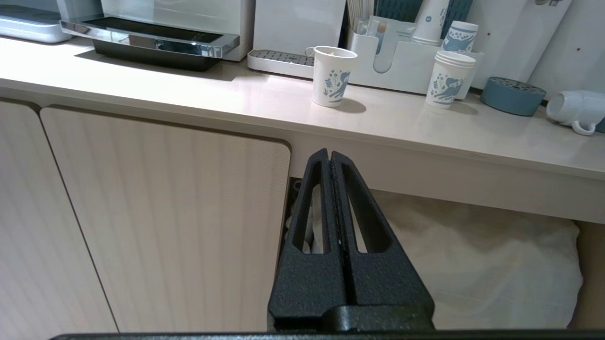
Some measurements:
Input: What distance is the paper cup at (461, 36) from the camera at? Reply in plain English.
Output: Its depth is about 63.3 cm.
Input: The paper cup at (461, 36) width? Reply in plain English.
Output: 5.5 cm, roughly.
